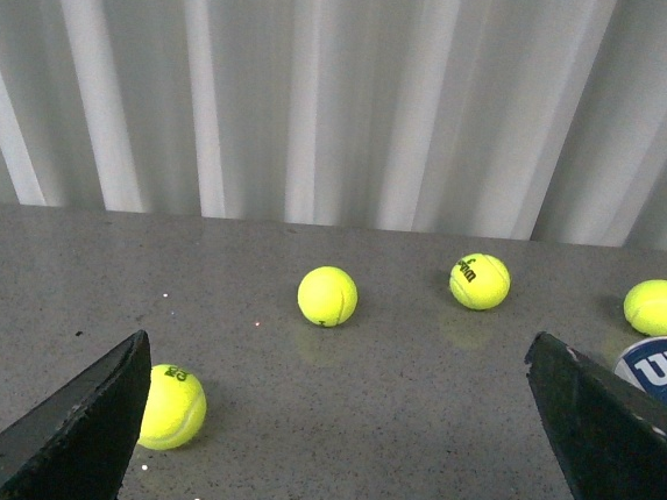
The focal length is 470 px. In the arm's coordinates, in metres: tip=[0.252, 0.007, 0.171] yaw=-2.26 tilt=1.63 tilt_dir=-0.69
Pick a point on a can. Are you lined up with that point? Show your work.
Can: pixel (641, 363)
Spot straight below the gripper: below the image
Gap right in the image ≈ 0.274 m
Gap up in the image ≈ 0.207 m
Image right, in the arm's axes = (cos(yaw), sin(yaw)) = (cos(-2.26), sin(-2.26)) = (-0.636, -0.772)
Image up, in the arm's axes = (-sin(yaw), cos(yaw)) = (0.772, -0.636)
Move = gap right * image right + gap up * image up = 0.274 * (-0.636, -0.772) + 0.207 * (0.772, -0.636) = (-0.014, -0.343) m
Target = tip + move = (0.252, 0.007) + (-0.014, -0.343) = (0.238, -0.336) m
Length of the move = sqrt((-0.014)^2 + (-0.343)^2) = 0.343 m
Lined up (within 0.02 m)? 0.343 >= 0.02, so no
